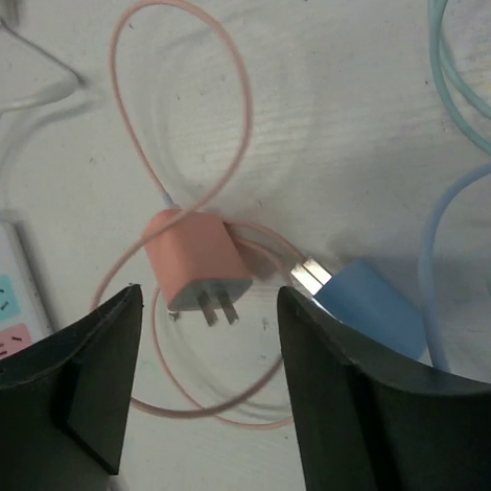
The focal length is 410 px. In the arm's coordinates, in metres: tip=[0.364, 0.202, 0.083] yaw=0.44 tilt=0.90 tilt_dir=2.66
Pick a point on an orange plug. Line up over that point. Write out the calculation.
Orange plug: at (199, 266)
Spot straight below the gripper: (296, 261)
Gap right in the picture ≈ -0.023 m
Gap up in the picture ≈ 0.003 m
Picture right, in the arm's axes = (cos(yaw), sin(yaw)) = (cos(0.44), sin(0.44)) = (0.905, 0.426)
Picture up, in the arm's axes = (-sin(yaw), cos(yaw)) = (-0.426, 0.905)
Move = gap right × picture right + gap up × picture up = -0.023 × (0.905, 0.426) + 0.003 × (-0.426, 0.905) = (-0.022, -0.007) m
New position = tip + move = (0.364, 0.202) + (-0.022, -0.007) = (0.342, 0.195) m
Distance to move = √((-0.022)² + (-0.007)²) = 0.023 m
Lined up before moving (within 0.02 m)? 0.023 ≥ 0.02, so no
